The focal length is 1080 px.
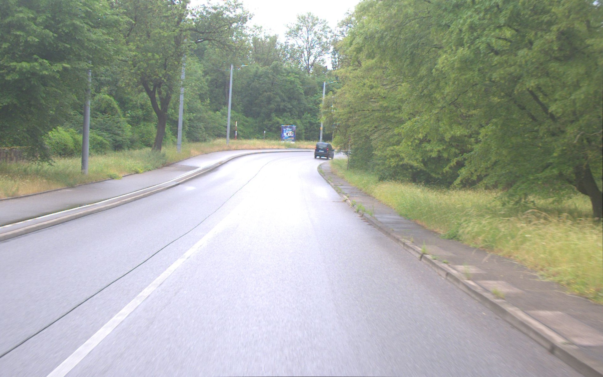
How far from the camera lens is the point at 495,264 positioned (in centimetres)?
1670

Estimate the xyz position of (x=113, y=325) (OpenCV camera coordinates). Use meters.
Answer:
(-1.78, 1.34, 10.31)

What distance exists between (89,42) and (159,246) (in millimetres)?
21648

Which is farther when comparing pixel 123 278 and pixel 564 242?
pixel 564 242

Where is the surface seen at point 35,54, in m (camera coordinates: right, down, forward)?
(-9.52, -4.66, 38.82)

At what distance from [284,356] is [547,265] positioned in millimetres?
7779

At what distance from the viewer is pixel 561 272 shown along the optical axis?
1439 centimetres

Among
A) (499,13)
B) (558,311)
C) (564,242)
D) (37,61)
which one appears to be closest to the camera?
(558,311)

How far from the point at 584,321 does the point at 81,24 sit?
3117 centimetres

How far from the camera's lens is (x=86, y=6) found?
128 feet

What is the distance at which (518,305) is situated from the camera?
11.6 meters

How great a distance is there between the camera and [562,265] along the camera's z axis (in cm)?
1482

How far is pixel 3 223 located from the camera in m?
22.2

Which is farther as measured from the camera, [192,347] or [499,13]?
[499,13]

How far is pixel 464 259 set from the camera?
17161 millimetres

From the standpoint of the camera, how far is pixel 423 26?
25.6 metres

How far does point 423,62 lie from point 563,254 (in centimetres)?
1309

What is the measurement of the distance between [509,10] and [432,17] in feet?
14.6

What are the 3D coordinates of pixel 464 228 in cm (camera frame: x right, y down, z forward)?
(355, 94, 2321)

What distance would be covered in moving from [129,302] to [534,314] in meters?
4.51

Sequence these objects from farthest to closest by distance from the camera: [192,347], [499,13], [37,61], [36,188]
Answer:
[37,61], [36,188], [499,13], [192,347]

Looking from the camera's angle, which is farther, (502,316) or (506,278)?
(506,278)

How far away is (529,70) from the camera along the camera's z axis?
74.9ft
